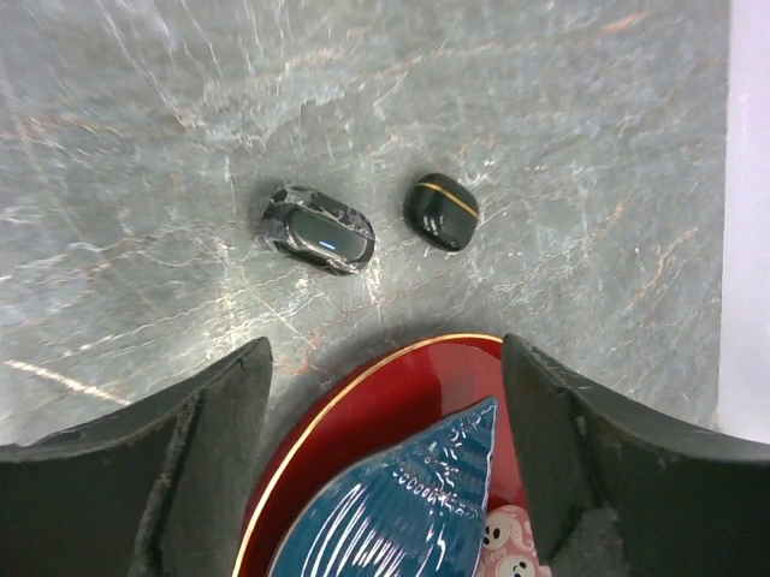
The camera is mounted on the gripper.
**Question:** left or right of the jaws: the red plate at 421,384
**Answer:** Looks like right.

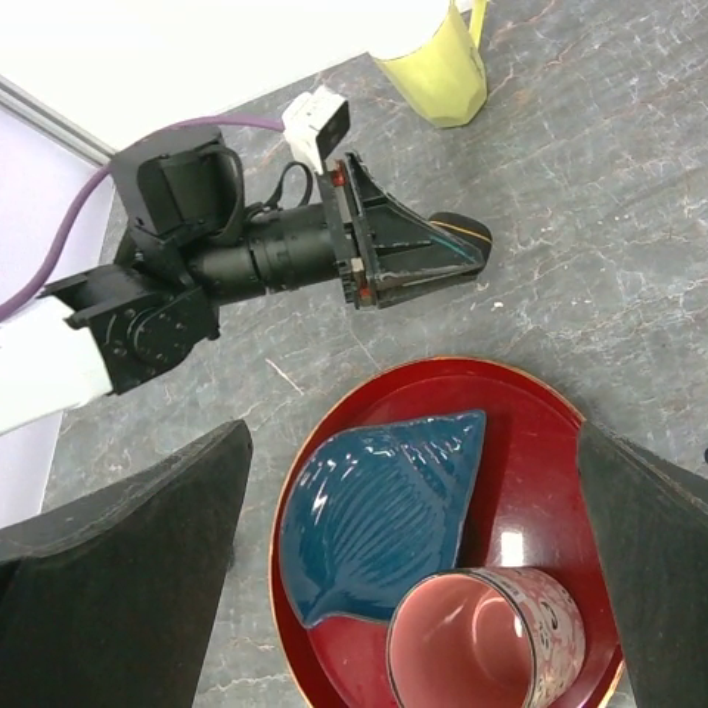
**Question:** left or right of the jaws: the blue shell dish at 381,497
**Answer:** Looks like left.

